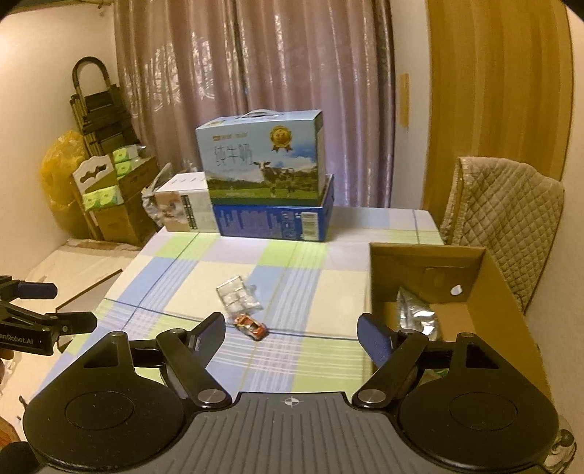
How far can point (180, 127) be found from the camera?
161.1cm

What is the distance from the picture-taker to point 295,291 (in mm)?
535

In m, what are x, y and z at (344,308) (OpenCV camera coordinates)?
(0.097, 0.102, 0.487)

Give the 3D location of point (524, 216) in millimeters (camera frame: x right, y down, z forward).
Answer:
(690, -106, 585)

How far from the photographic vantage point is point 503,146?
55.5 cm

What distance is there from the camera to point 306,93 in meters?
1.376

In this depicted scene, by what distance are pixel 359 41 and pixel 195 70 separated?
3.286 ft

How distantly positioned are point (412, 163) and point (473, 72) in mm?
427

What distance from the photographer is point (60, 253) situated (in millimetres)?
1279

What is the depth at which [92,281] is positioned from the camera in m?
1.028

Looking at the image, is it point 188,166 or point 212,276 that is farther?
point 188,166

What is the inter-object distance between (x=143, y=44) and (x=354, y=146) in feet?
5.390

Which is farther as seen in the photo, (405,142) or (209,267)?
(405,142)

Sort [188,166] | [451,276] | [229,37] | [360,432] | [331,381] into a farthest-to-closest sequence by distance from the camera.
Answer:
1. [188,166]
2. [229,37]
3. [451,276]
4. [331,381]
5. [360,432]

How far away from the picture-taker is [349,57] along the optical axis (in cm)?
116.5

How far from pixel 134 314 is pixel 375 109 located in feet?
4.617

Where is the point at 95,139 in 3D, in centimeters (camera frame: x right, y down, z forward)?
(-134.2, -77.2, 140.9)

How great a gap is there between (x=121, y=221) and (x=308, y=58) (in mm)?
1336

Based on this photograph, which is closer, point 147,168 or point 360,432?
point 360,432

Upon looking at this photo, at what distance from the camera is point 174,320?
1.614 feet

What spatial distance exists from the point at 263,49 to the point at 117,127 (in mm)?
1213

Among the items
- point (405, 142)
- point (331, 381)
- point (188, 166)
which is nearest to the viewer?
point (331, 381)

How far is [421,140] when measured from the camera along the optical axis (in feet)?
2.356
